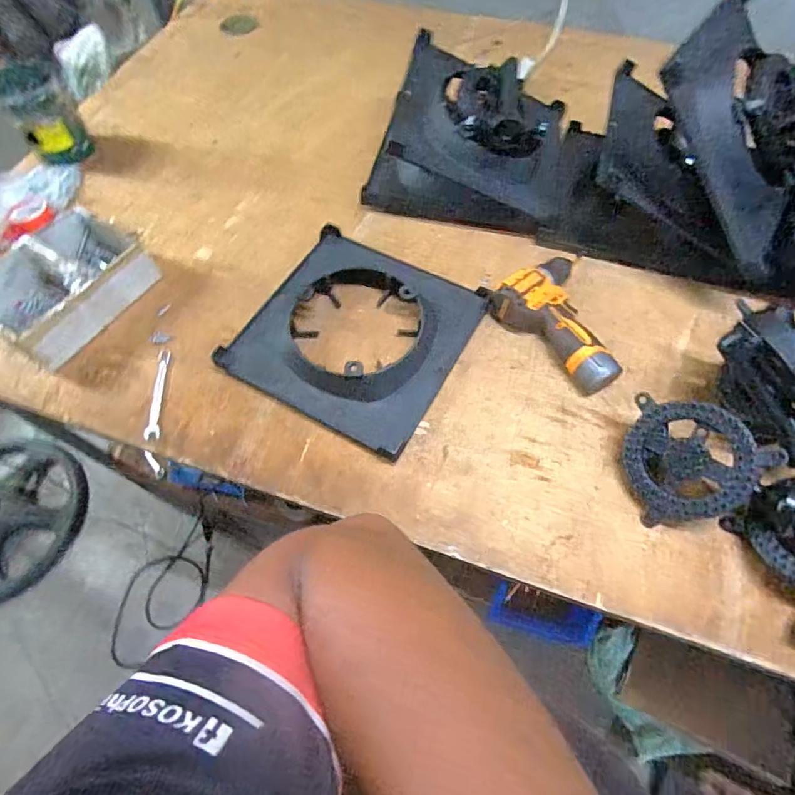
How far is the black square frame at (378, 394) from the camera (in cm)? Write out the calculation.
Opposite edges: (268, 298), (440, 390)
Real size parallel to the image plane: about 28.1 cm
Size in the image = sqrt((440 - 268)^2 + (390 - 298)^2) = 195 px
Focal length: about 480 px
Depth = focal length * real size / size in the image = 480 * 28.1 / 195 = 69.2 cm
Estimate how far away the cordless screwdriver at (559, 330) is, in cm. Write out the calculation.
Opposite edges: (528, 267), (587, 396)
Real size parallel to the image plane: about 20.5 cm
Size in the image = sqrt((587 - 528)^2 + (396 - 267)^2) = 142 px
Depth = focal length * real size / size in the image = 480 * 20.5 / 142 = 69.3 cm
